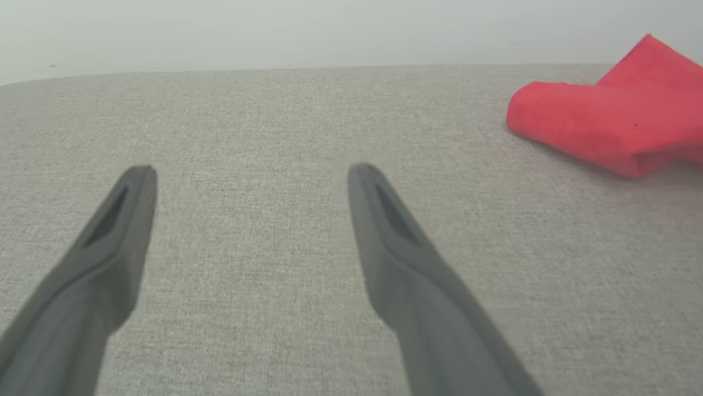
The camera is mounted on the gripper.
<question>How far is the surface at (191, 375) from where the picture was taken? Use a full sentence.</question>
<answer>In camera coordinates, the surface at (191, 375) has a depth of 8.1 inches.</answer>
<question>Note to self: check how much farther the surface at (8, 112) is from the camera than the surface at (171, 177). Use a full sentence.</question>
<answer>The difference in camera distance, the surface at (8, 112) minus the surface at (171, 177), is 3.3 inches.</answer>
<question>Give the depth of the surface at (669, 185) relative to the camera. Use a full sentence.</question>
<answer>Along the camera's viewing axis, the surface at (669, 185) is 12.2 inches out.</answer>
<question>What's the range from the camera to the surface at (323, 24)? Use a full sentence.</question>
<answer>The range from the camera to the surface at (323, 24) is 24.6 inches.</answer>
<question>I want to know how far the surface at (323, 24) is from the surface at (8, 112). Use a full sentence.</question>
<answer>A straight line from the surface at (323, 24) to the surface at (8, 112) would be 15.5 inches long.</answer>
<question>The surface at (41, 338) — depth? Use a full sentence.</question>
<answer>The estimated depth of the surface at (41, 338) from the camera is 2.5 inches.</answer>
